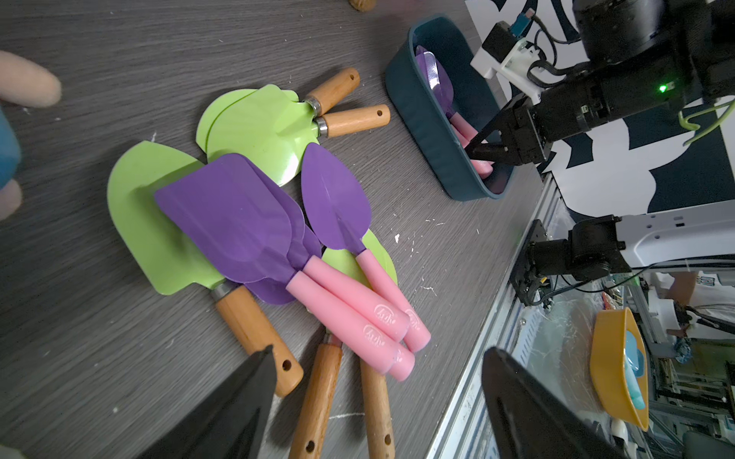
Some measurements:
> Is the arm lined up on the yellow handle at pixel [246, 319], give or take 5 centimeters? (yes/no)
No
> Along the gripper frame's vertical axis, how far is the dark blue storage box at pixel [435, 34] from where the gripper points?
Go 14.6 centimeters up.
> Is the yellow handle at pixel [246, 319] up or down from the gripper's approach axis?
You'd move down.
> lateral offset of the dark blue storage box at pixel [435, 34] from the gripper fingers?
It's 8.8 centimeters right.
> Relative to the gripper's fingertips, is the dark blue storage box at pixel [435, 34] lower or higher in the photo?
In the photo, the dark blue storage box at pixel [435, 34] appears higher than the gripper's fingertips.
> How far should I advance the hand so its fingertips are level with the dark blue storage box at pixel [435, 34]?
Something like 38.2 centimeters.
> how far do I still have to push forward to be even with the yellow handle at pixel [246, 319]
6.8 centimeters forward.
